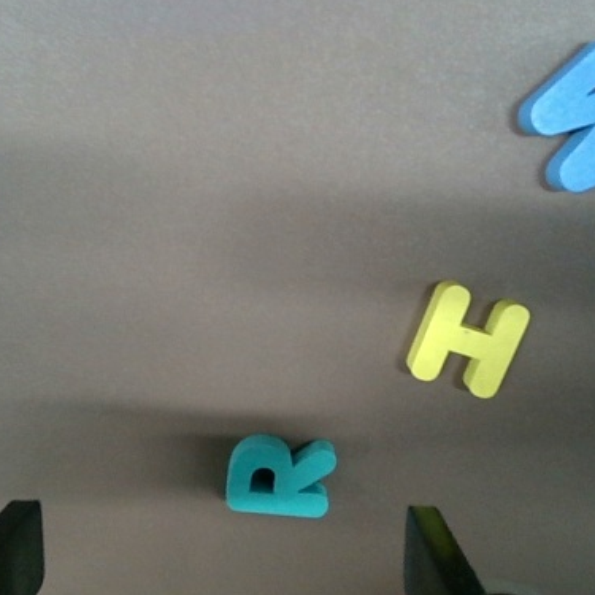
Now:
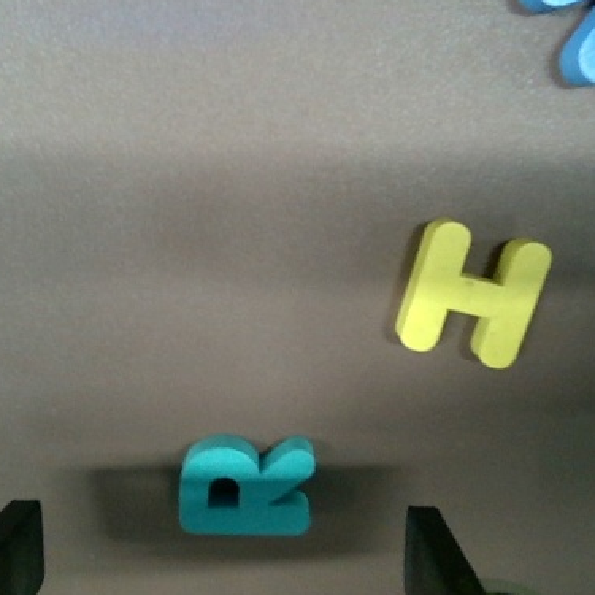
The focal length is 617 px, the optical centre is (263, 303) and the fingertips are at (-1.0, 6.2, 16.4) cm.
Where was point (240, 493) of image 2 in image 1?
[275, 481]
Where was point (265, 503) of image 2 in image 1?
[294, 491]
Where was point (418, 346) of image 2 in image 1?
[423, 377]
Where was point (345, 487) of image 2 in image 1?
[355, 479]
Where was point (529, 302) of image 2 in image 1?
[510, 349]
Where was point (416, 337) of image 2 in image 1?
[423, 369]
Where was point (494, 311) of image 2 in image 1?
[483, 354]
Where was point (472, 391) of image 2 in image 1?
[461, 413]
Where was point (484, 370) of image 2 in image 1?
[472, 398]
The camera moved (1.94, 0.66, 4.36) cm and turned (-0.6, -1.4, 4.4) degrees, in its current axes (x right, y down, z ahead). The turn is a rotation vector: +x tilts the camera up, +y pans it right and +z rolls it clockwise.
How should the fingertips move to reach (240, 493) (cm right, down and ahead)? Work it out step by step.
In image 1: (275, 481)
Lens distortion: small
With the camera's turn undone = (275, 481) rotated by (0.6, 1.4, -4.4) degrees = (303, 472)
Disparity in x = 303 − 240 = 63 px
Pixels from centre = 303 − 263 = 40 px
Depth = (focal length × move right − pixels from centre × move ahead) / disparity = (617 × 1.94 − 40 × 4.36) / 63 = (1196.98 − 174.4) / 63 = 1022.58 / 63 = 16.2 cm
Right of the camera = (x − centre x) × depth / focal length = (240 − 263) × 16.2 / 617 = -0.6 cm
Down from the camera = (y − centre y) × depth / focal length = (493 − 303) × 16.2 / 617 = 5.0 cm
From the fingertips = (right, down, depth) − fingertips = (-0.6, 5.0, 16.2) − (-1.0, 6.2, 16.4) = (0.4, -1.2, -0.2) cm
Is that point where the fingertips would close? maybe
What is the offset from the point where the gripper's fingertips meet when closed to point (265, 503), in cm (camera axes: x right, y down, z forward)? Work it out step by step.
In image 1: (294, 491)
Lens distortion: small
With the camera's turn undone = (294, 491) rotated by (0.6, 1.4, -4.4) degrees = (323, 481)
Disparity in x = 323 − 265 = 58 px
Pixels from centre = 323 − 263 = 60 px
Depth = (focal length × move right − pixels from centre × move ahead) / disparity = (617 × 1.94 − 60 × 4.36) / 58 = (1196.98 − 261.6) / 58 = 935.38 / 58 = 16.1 cm
Right of the camera = (x − centre x) × depth / focal length = (265 − 263) × 16.1 / 617 = 0.1 cm
Down from the camera = (y − centre y) × depth / focal length = (503 − 303) × 16.1 / 617 = 5.2 cm
From the fingertips = (right, down, depth) − fingertips = (0.1, 5.2, 16.1) − (-1.0, 6.2, 16.4) = (1.1, -1.0, -0.3) cm
Is that point where the fingertips would close? yes
